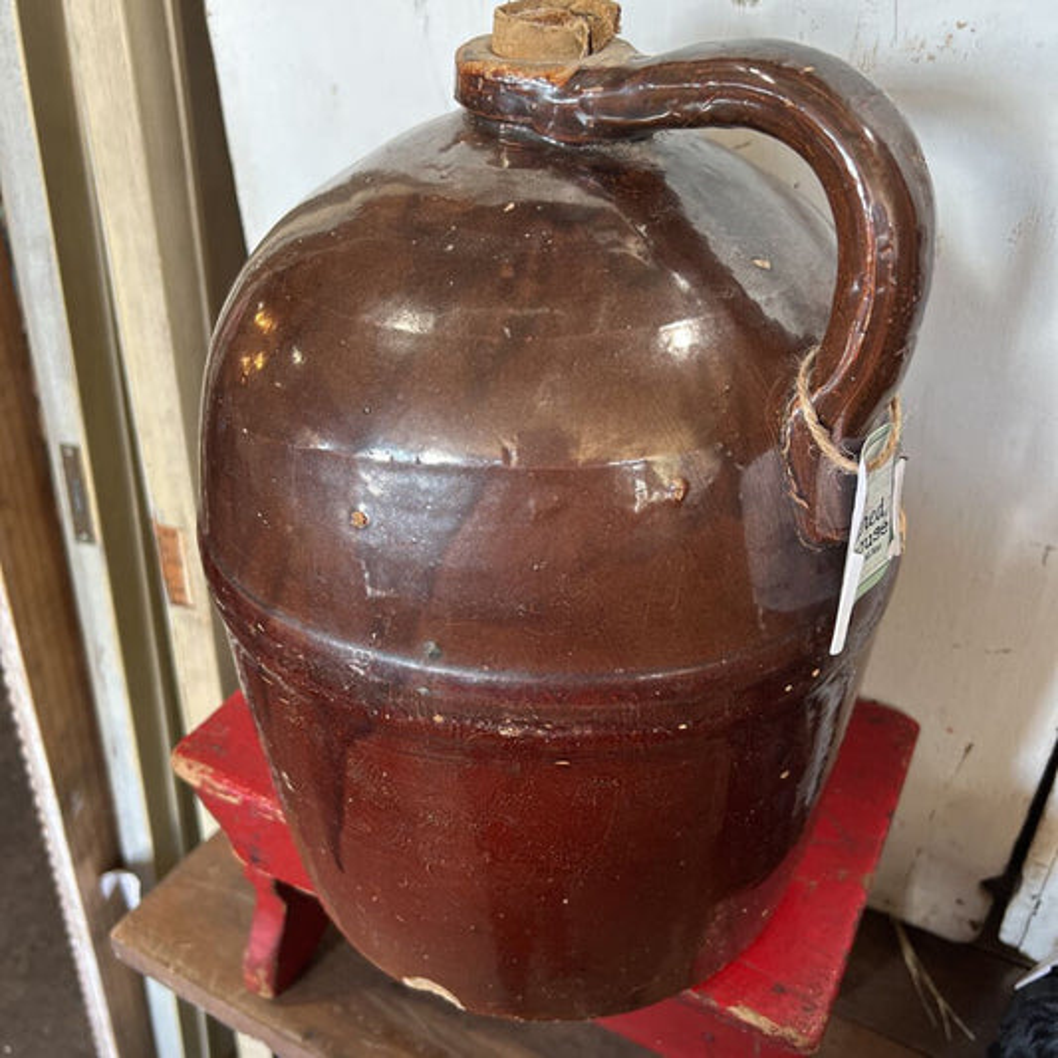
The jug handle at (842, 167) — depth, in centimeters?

Close to 55.4cm.

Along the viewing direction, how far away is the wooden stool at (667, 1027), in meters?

I'd say 0.745m.

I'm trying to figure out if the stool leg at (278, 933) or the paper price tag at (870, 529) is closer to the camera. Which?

The paper price tag.

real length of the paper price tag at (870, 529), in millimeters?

Somewhere around 82mm.

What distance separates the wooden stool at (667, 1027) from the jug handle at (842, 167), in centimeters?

Around 38.6cm, point to point.

